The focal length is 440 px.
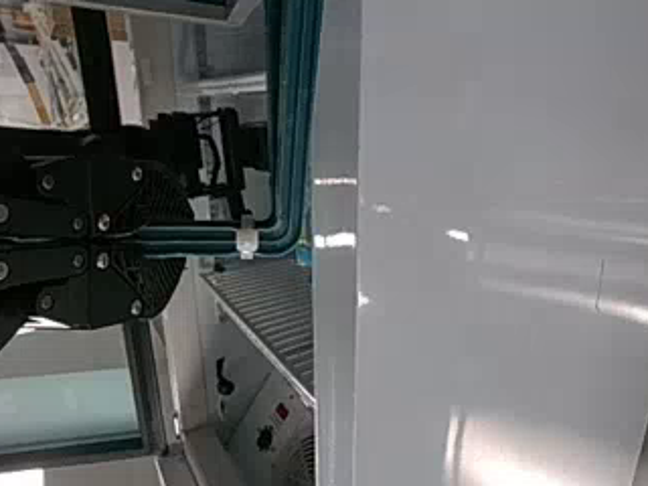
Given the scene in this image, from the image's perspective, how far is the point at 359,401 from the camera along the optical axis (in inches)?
9.67

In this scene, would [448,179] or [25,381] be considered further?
[25,381]

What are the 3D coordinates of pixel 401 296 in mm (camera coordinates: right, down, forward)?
(43, 29, 240)

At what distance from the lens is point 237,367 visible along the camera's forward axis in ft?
2.43

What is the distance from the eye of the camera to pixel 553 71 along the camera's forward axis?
0.26 meters

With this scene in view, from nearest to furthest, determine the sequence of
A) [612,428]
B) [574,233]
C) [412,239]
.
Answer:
[412,239], [574,233], [612,428]

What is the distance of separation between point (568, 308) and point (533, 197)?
0.400ft

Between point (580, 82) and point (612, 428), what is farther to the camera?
point (612, 428)

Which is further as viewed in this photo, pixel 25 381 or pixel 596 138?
pixel 25 381

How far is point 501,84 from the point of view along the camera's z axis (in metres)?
0.24

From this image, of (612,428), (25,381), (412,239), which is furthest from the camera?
(25,381)

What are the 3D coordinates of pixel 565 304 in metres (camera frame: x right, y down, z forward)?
(0.192, 0.049, 0.345)

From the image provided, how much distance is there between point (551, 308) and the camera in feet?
1.10

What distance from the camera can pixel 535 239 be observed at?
0.976 feet

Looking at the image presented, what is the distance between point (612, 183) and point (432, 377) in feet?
0.70

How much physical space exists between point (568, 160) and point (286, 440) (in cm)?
60.0

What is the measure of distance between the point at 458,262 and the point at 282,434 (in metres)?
0.56

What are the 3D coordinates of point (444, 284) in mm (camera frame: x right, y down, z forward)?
(71, 24, 257)

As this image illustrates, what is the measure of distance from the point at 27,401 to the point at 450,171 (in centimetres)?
80.2

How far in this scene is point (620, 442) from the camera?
0.51 meters

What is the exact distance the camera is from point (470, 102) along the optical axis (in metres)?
0.23

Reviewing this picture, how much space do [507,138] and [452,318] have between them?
11.2 cm

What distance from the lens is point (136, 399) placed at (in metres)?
0.71
